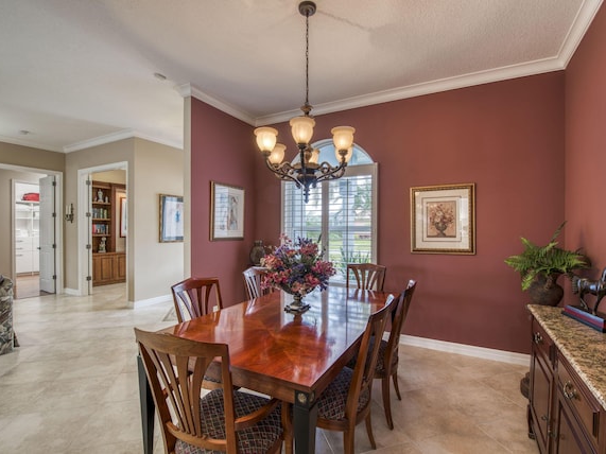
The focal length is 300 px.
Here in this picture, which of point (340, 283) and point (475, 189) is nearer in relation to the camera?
point (475, 189)

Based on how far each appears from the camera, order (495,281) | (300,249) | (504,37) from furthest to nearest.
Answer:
1. (495,281)
2. (504,37)
3. (300,249)

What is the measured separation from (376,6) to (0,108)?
5.03m

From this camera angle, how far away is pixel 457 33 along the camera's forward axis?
2468 millimetres

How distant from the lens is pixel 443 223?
10.8ft

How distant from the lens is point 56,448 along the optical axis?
1.89m

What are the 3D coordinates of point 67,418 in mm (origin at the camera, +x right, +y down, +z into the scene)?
(-1699, 1383, 2172)

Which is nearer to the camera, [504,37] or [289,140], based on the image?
[504,37]

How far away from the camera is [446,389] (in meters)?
2.50

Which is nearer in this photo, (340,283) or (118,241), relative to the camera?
(340,283)

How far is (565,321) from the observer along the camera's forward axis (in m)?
1.56

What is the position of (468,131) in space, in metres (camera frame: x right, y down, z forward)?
(1.80, -1.04, 3.17)

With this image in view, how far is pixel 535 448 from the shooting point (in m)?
1.82

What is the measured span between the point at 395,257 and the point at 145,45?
3318 millimetres

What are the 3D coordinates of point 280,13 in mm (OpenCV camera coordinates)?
(-168, -1630, 2260)

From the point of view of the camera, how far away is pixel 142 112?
4282 mm

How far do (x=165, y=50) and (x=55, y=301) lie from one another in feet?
17.1

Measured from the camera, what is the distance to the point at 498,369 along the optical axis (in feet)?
9.34

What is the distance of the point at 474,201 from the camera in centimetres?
313

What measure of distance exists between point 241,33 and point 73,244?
18.7 ft

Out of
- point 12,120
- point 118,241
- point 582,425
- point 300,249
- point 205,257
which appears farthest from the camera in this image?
point 118,241

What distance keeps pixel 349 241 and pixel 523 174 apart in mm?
1971

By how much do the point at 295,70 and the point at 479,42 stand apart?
5.62 ft
